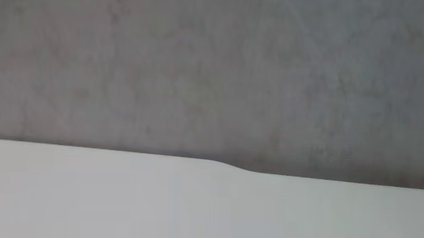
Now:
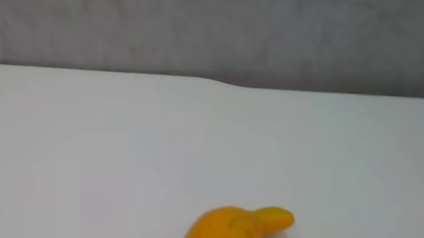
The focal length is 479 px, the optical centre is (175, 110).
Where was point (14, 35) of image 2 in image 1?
[34, 112]
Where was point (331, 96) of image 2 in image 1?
[340, 182]
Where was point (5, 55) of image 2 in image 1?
[23, 131]
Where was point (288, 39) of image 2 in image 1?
[297, 124]
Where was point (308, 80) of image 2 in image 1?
[317, 165]
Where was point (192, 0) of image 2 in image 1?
[206, 85]
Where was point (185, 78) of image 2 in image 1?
[197, 158]
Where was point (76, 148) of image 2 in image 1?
[90, 231]
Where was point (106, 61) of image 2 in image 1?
[120, 139]
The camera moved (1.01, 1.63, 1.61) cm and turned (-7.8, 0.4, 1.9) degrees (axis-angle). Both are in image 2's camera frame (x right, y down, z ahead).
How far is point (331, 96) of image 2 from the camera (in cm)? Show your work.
In image 1: (340, 182)
Lens distortion: small
With the camera's turn undone = (340, 182) rotated by (7.8, -0.4, -1.9) degrees = (336, 111)
Shift in y = 111 - 96 = 15 px
Pixels from centre = 111 - 110 = 1 px
Depth = (focal length · move down - pixels from centre · move ahead) / shift = (479 · 1.63 - 1 · 1.61) / 15 = (780.77 - 1.61) / 15 = 779.16 / 15 = 51.9 cm
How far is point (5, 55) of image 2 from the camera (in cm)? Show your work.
In image 1: (23, 131)
Lens distortion: small
With the camera's turn undone = (23, 131) rotated by (7.8, -0.4, -1.9) degrees = (19, 71)
Shift in y = 71 - 55 = 16 px
Pixels from centre = 71 - 110 = -39 px
Depth = (focal length · move down - pixels from centre · move ahead) / shift = (479 · 1.63 - (-39) · 1.61) / 16 = (780.77 - (-62.79)) / 16 = 843.56 / 16 = 52.7 cm
